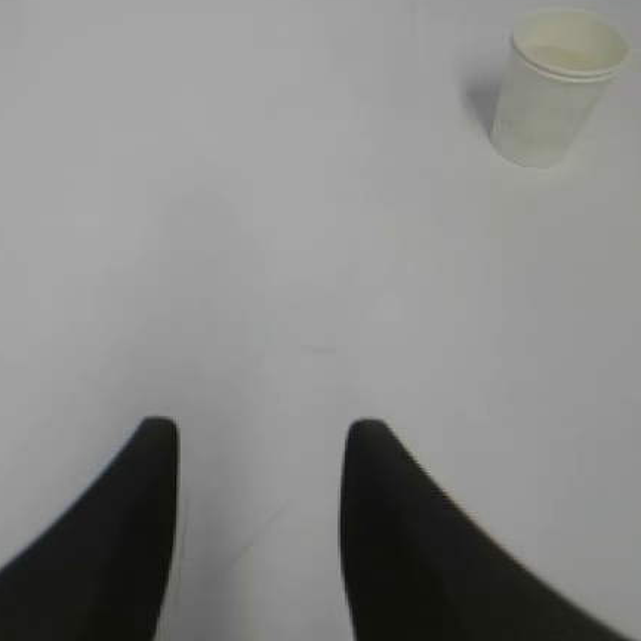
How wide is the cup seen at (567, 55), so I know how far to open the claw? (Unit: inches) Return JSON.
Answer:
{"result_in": 2.3}
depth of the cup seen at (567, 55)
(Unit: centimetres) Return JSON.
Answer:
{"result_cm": 49.5}
